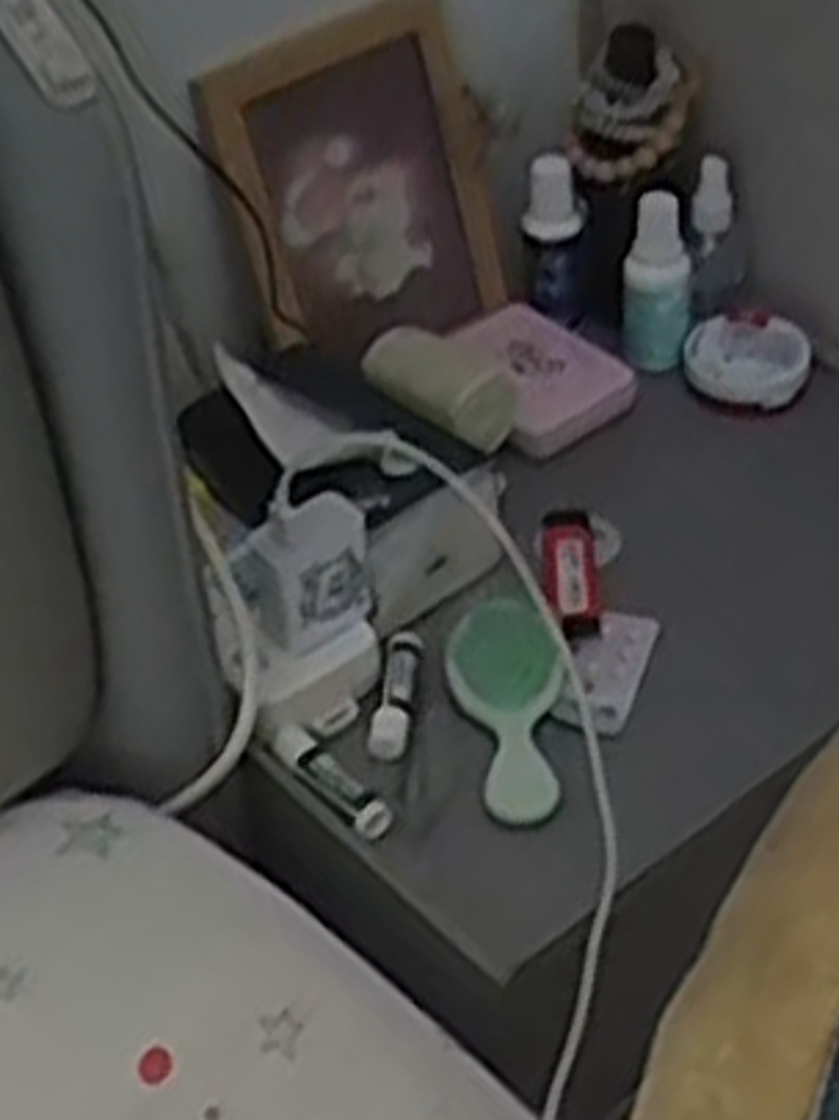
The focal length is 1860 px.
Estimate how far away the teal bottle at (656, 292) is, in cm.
105.5
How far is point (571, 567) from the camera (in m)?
0.920
